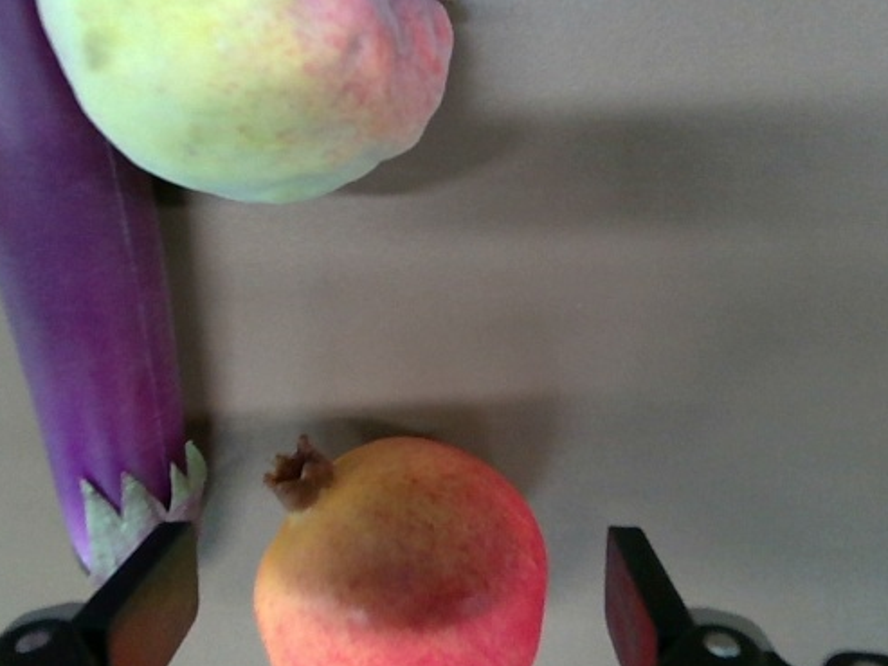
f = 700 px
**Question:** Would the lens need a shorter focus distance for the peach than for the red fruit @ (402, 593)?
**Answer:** Yes

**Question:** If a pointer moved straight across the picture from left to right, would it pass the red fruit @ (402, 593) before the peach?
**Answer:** No

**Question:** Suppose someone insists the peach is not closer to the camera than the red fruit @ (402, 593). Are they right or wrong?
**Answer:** Wrong

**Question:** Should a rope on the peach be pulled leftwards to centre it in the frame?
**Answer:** No

